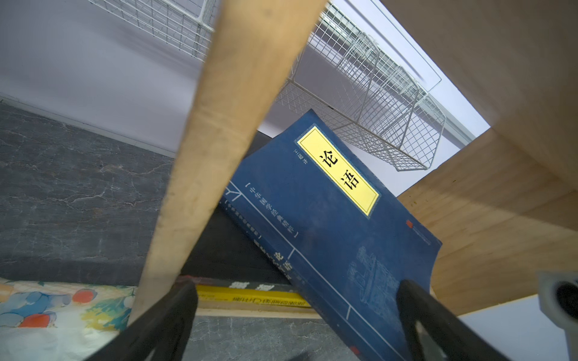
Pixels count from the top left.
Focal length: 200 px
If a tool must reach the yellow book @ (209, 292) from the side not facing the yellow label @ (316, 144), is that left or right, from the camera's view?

Left

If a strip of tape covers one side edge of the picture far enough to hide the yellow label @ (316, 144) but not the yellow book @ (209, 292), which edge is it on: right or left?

Right

